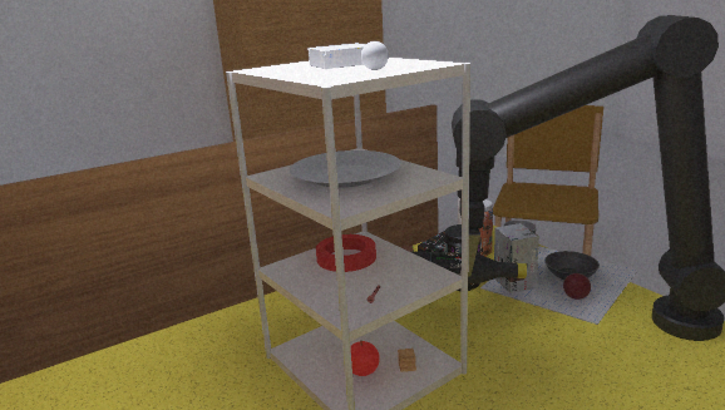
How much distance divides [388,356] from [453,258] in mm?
230

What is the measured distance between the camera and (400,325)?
1128 mm

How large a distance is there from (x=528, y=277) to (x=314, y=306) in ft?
1.914

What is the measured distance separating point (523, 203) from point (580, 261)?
3.900 feet

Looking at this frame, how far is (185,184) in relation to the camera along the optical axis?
1370 millimetres

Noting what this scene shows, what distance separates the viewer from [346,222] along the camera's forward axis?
2.453 ft

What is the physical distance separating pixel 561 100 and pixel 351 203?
0.428 meters

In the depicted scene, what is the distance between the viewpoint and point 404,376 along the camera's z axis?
0.976 meters

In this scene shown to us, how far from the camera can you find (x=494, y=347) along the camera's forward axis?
41.98 inches

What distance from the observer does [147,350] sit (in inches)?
44.24

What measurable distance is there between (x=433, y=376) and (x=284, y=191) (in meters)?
0.422

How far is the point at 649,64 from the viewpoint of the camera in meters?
0.909

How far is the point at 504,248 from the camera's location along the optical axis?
1239mm

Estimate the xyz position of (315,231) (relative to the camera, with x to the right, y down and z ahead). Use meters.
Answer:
(-0.138, 0.077, 1.614)

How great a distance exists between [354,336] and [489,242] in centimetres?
70.2

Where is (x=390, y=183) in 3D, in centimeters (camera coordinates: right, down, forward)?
(4.4, -3.3, 86.8)

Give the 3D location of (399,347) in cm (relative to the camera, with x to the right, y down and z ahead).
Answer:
(7.0, 27.4, 105.6)

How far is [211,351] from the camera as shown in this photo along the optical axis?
1.107 meters

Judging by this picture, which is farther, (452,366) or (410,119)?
(410,119)
